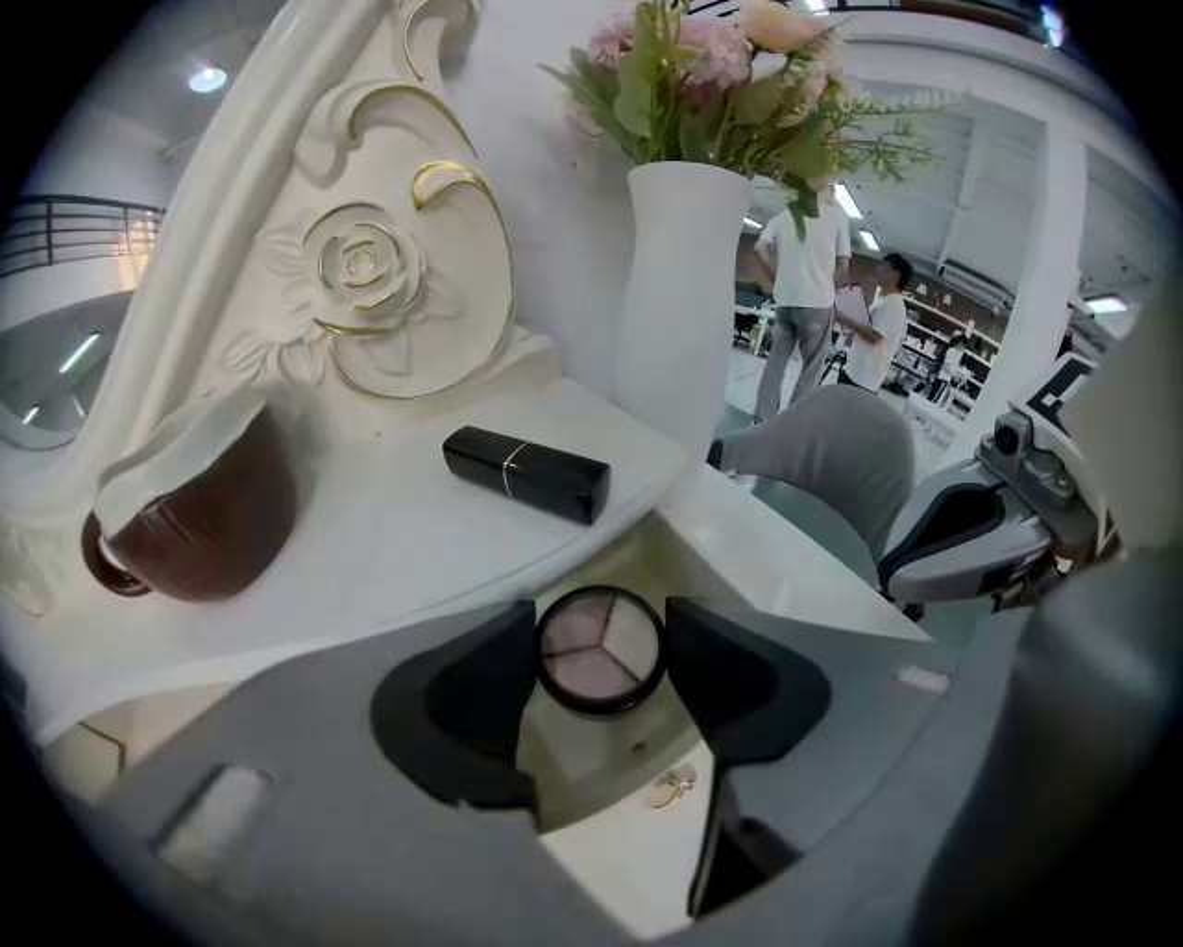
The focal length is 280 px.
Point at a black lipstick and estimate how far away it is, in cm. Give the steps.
Pixel: (525, 470)
Edges: (516, 499), (534, 443)
Span in the image = √((534 - 516)² + (499 - 443)²) = 59 px
Physical span ≈ 2.4 cm
Distance from the camera = focal length × physical span / span in the image = 280 × 2.4 / 59 = 11.4 cm
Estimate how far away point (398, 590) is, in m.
0.08
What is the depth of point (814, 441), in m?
0.56
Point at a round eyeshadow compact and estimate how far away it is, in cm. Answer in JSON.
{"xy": [601, 648], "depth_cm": 8.5}
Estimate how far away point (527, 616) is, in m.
0.08
